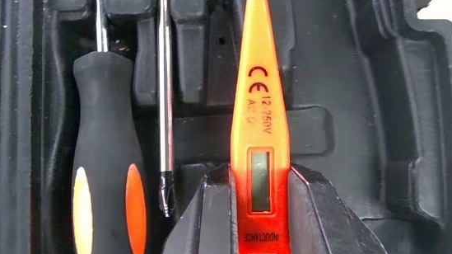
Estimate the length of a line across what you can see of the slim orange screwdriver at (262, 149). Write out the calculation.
Real size: about 1.6 cm
Opposite edges: (231, 150), (289, 149)
Size in the image = sqrt((289 - 231)^2 + (150 - 149)^2) = 58 px
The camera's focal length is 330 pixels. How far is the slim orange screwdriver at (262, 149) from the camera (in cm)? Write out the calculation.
Distance from the camera = focal length * real size / size in the image = 330 * 1.6 / 58 = 9.1 cm
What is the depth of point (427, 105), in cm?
11.0
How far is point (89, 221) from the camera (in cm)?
10.0
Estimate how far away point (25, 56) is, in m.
0.103
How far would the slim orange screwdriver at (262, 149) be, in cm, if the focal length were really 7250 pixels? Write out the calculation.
Distance from the camera = focal length * real size / size in the image = 7250 * 1.6 / 58 = 200.0 cm
